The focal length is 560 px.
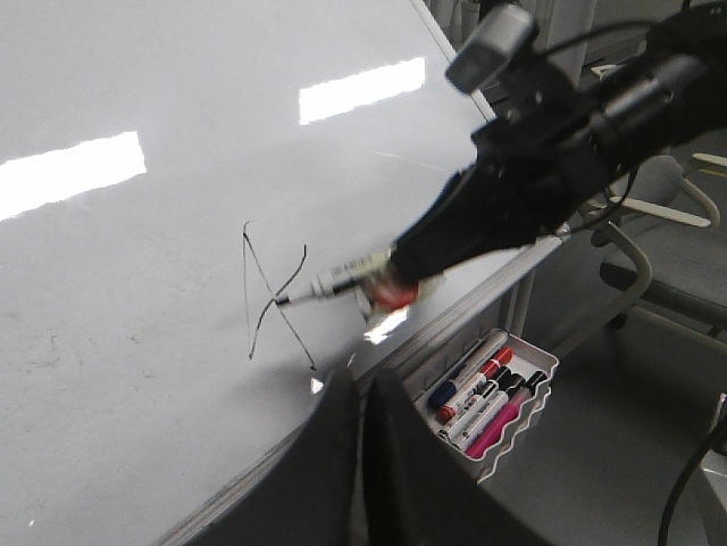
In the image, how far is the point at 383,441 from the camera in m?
0.086

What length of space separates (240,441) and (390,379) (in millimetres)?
223

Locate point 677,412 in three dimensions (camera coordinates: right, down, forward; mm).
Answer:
(868, 448, 1566)

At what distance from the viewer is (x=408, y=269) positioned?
29.1 centimetres

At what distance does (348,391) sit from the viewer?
10.0cm

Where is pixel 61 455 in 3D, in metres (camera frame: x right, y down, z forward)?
(-0.136, 0.092, 0.254)

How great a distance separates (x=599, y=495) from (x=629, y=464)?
143 millimetres

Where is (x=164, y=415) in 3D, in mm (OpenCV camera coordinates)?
(-101, 84, 286)

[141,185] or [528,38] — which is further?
[141,185]

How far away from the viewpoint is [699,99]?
30.0 cm

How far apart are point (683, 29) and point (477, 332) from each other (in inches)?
16.13

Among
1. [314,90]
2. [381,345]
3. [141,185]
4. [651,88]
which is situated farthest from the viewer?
[314,90]

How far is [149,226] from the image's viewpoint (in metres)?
0.321

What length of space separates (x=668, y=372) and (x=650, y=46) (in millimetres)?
1641

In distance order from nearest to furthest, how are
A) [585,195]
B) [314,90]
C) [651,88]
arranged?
[585,195]
[651,88]
[314,90]

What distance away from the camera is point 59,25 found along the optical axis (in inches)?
13.26

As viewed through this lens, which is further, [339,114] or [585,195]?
[339,114]

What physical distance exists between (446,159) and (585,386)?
1.340m

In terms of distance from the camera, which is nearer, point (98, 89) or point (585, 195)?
point (585, 195)

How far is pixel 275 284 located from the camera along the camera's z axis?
0.354 meters

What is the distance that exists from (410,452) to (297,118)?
0.370 metres

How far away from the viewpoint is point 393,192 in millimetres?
456

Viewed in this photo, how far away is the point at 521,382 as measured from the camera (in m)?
0.624
